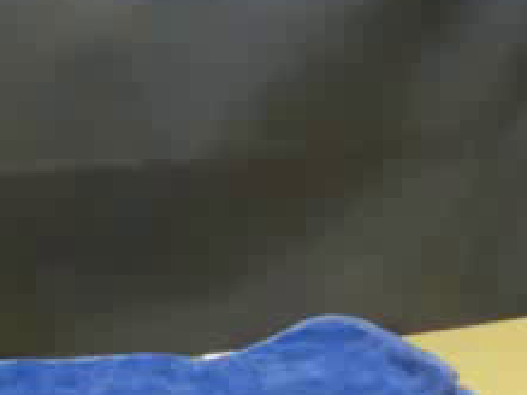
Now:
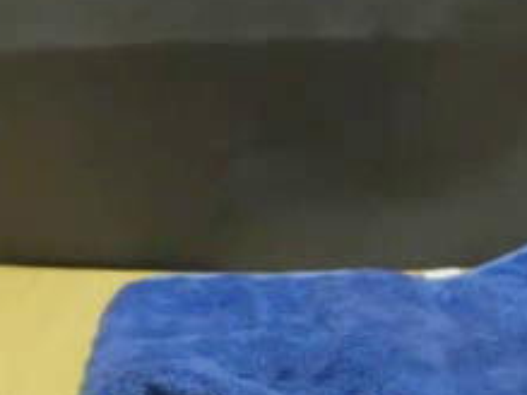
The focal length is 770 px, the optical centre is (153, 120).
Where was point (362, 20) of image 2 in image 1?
[137, 145]
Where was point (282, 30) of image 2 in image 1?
[70, 157]
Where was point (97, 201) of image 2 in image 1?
out of view
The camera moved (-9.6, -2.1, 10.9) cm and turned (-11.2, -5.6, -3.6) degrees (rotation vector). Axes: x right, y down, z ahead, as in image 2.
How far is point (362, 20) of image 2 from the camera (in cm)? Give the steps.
In image 1: (137, 145)
Lens distortion: too large to triangulate
Depth by eye ≈ 53.0 cm
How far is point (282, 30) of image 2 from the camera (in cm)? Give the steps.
In image 1: (70, 157)
Lens distortion: too large to triangulate
Depth by eye ≈ 53.5 cm
